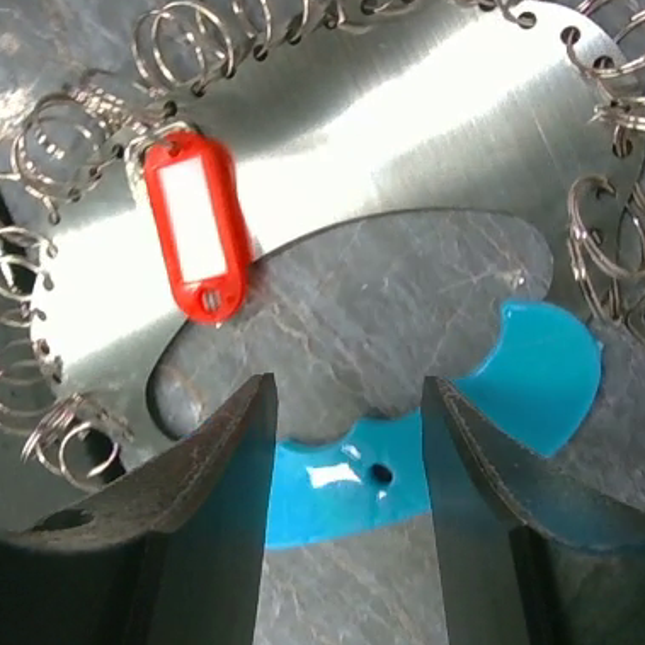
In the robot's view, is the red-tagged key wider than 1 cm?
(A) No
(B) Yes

(B)

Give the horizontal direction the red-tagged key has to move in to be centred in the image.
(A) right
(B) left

(A)

